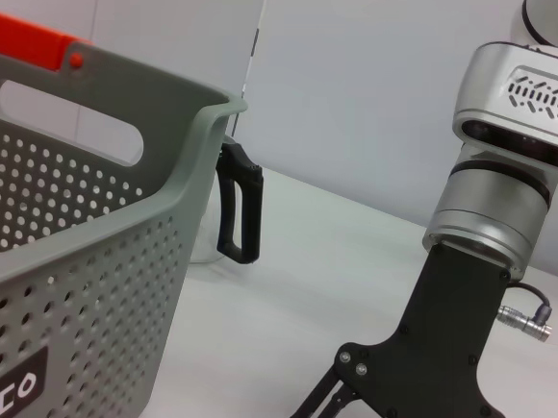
pixel (321, 134) depth value: 0.92 m.
depth at pixel (248, 407): 0.38 m.
closer to camera (pixel (261, 385) vs pixel (73, 308)): Pixel (73, 308).
point-to-point distance pixel (456, 344)–pixel (248, 407): 0.15 m.
pixel (318, 366) → pixel (321, 134) length: 0.52 m.
estimated 3D distance, pixel (261, 385) to pixel (73, 308): 0.22 m.
